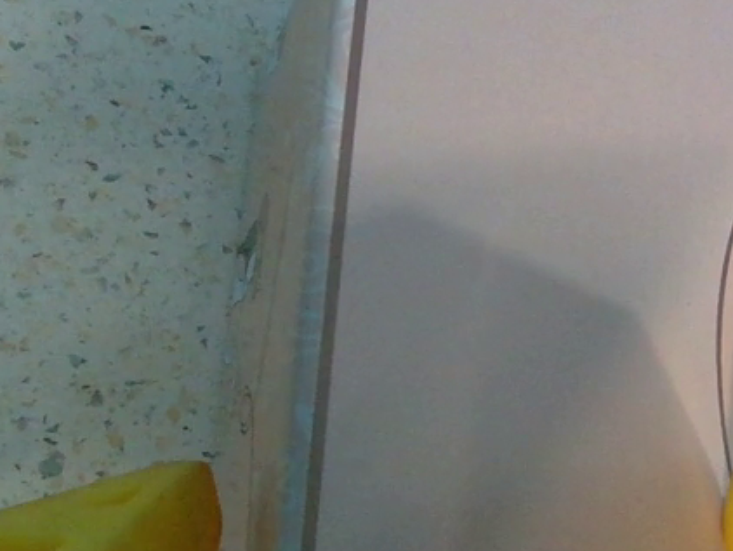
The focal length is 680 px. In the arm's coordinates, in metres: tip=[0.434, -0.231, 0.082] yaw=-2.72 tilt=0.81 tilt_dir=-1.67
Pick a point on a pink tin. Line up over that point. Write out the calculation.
Pink tin: at (546, 273)
Going straight down, the gripper lands at: (467, 501)
Offset right in the picture ~ 0.004 m
Offset up in the picture ~ 0.030 m
Picture right, in the arm's axes = (cos(yaw), sin(yaw)) = (cos(-2.72), sin(-2.72)) = (-0.912, -0.409)
Picture up, in the arm's axes = (-sin(yaw), cos(yaw)) = (0.409, -0.912)
Move = offset right * picture right + offset up * picture up = 0.004 * (-0.912, -0.409) + 0.030 * (0.409, -0.912) = (0.009, -0.029) m
New position = tip + move = (0.434, -0.231) + (0.009, -0.029) = (0.443, -0.260) m
Distance to move = sqrt(0.009**2 + (-0.029)**2) = 0.030 m
Already lined up (within 0.02 m)? 0.030 >= 0.02, so no
